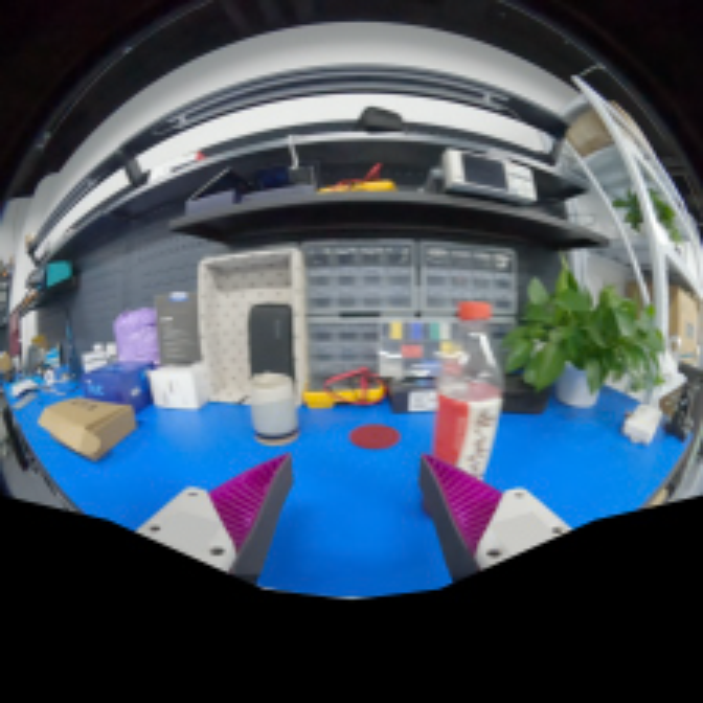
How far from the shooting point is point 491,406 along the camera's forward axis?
20.1cm

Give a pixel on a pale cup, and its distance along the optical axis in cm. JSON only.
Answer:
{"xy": [274, 403], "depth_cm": 41.6}

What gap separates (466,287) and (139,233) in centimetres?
120.6

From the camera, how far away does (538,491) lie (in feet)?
0.86

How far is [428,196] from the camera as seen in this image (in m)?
0.47

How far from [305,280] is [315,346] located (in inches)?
6.48

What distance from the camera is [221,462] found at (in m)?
0.36

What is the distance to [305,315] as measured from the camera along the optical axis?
64.2 centimetres

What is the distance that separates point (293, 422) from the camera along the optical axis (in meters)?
0.44

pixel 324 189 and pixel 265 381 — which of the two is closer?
pixel 265 381

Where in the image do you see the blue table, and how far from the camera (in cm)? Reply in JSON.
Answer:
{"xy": [346, 488], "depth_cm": 32.5}

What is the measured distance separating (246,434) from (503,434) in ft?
1.56

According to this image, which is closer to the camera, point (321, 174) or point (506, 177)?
point (506, 177)

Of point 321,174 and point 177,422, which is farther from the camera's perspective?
point 321,174

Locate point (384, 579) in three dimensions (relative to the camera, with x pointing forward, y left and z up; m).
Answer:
(0.177, -0.028, -0.204)

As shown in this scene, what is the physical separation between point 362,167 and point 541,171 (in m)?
0.56

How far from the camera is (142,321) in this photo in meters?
0.60

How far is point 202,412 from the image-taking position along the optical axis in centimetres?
54.3

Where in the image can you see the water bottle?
[469,393]

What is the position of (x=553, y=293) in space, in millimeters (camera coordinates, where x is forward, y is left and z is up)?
(494, -461, 130)
